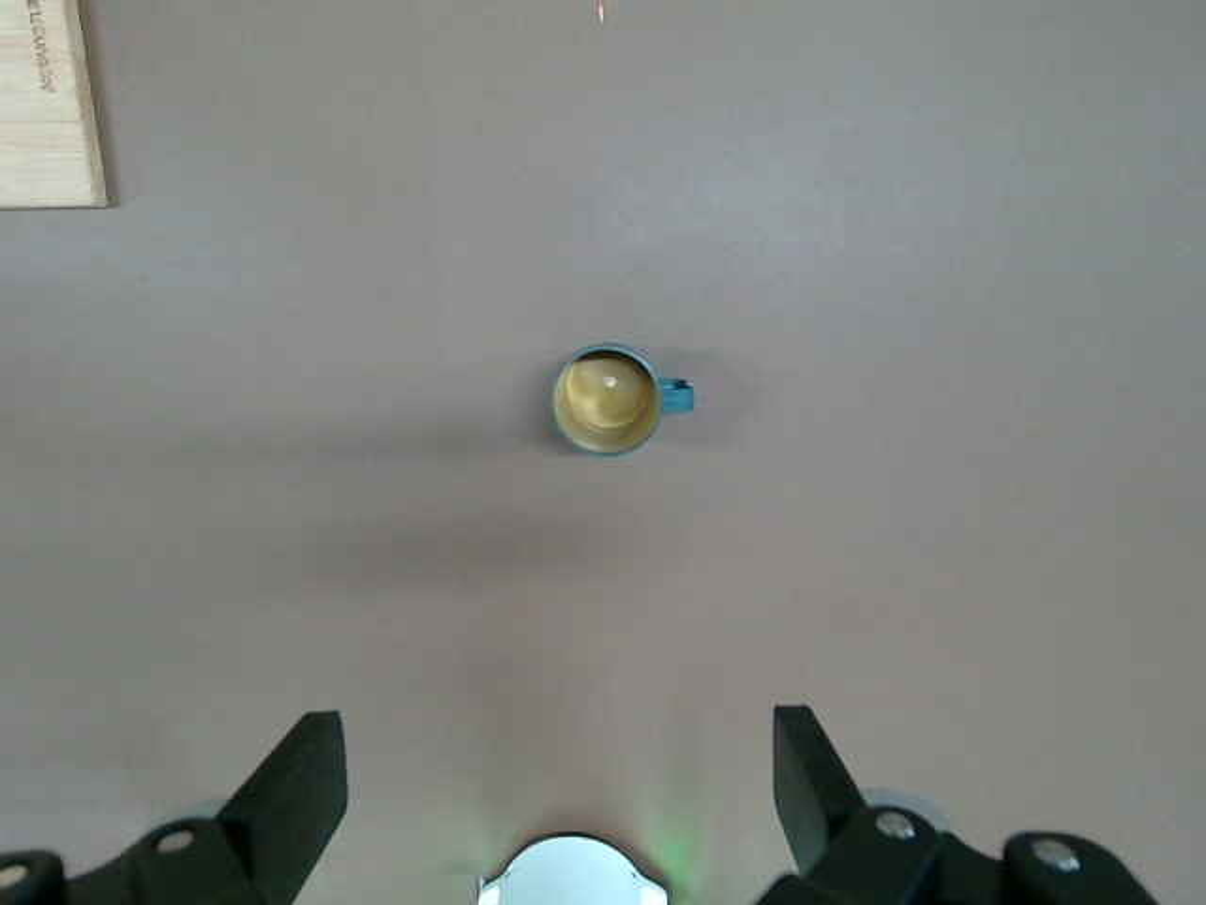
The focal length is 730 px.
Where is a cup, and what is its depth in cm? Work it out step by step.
Location: (613, 400)
Endpoints: (584, 349), (646, 439)
Size in the image = √((646 - 584)² + (439 - 349)²) = 109 px
Physical size ≈ 9.3 cm
Distance from the camera = focal length · physical size / size in the image = 730 · 9.3 / 109 = 62.3 cm
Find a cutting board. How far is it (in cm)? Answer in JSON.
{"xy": [48, 121], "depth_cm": 59.4}
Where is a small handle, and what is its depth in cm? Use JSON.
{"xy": [675, 391], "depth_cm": 58.3}
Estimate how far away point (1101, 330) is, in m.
0.601
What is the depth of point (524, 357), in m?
0.625
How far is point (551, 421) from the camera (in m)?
0.635
